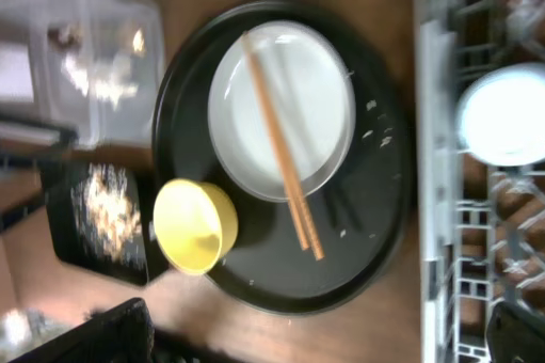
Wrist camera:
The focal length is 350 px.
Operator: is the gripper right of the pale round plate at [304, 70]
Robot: yes
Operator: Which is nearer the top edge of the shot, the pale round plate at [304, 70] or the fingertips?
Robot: The pale round plate at [304, 70] is nearer the top of the shot than the fingertips.
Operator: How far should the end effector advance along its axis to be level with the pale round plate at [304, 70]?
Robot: Looks like 12.4 inches.
